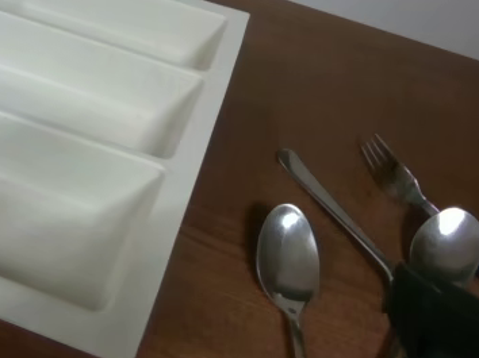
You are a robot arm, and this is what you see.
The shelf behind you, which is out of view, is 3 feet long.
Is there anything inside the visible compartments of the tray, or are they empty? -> The visible compartments are empty.
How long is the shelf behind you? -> 3 feet
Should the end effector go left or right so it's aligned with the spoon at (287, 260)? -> Right, that's it.
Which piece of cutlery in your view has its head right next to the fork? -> A spoon
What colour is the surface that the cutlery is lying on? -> The surface is dark brown.
